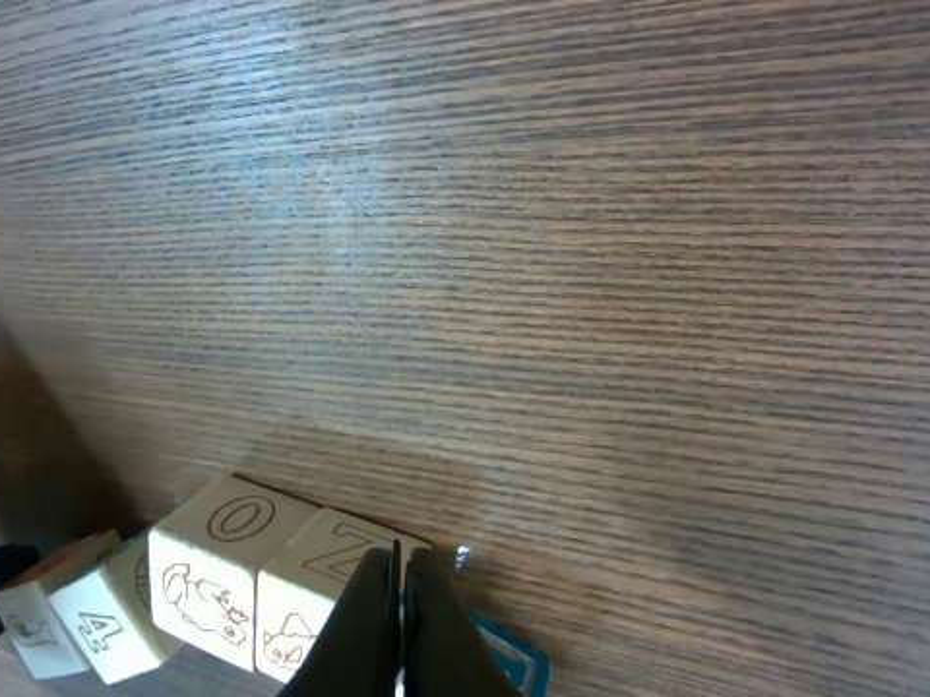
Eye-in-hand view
lateral move to align with the pale wooden cube at (216, 541): left by 4.2 centimeters
lateral correction for the plain-faced cube at (305, 574): left
